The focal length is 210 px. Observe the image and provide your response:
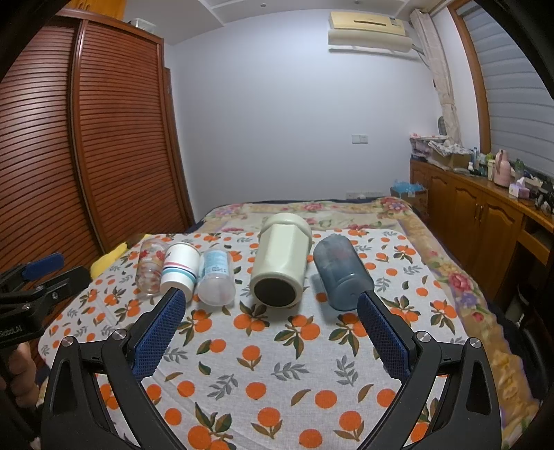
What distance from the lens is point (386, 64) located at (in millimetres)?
1476

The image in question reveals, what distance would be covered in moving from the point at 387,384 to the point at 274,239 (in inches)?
9.30

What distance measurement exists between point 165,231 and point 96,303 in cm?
97.8

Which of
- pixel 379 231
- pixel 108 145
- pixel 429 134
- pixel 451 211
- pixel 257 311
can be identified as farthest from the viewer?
pixel 429 134

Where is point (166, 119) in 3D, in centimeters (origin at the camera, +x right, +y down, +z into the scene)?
(-69.3, -72.3, 114.7)

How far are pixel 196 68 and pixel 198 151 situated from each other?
1.026m

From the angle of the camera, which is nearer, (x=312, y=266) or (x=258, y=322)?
(x=258, y=322)

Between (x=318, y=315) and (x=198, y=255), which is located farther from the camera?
(x=198, y=255)

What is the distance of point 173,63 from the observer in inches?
69.53

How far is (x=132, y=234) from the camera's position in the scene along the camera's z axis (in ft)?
3.019

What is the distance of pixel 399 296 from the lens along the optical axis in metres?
0.257

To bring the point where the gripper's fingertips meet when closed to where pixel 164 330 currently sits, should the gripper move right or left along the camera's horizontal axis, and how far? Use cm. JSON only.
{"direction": "left", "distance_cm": 5.1}

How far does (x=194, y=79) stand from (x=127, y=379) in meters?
2.642

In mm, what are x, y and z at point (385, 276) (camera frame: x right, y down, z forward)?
(184, 75, 303)

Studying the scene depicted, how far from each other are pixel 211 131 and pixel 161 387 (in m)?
2.374

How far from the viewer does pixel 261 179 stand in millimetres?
2256

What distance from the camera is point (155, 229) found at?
43.94 inches

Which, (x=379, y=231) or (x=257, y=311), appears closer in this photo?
(x=257, y=311)

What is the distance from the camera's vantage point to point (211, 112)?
79.14 inches

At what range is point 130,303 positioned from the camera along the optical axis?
0.298 meters

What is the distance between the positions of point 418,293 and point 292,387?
0.735ft

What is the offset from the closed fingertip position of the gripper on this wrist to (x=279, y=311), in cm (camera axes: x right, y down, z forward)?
(1.0, 7.3, 14.5)

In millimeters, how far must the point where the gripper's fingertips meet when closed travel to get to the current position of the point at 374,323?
65

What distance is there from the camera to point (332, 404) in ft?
0.472

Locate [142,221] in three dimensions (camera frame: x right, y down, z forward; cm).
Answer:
(-69.8, -4.3, 100.3)

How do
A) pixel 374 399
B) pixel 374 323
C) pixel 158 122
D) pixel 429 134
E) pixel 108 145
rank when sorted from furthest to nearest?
pixel 429 134, pixel 158 122, pixel 108 145, pixel 374 399, pixel 374 323

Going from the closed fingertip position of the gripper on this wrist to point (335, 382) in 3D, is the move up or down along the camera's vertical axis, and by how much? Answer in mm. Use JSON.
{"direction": "down", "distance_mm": 117}
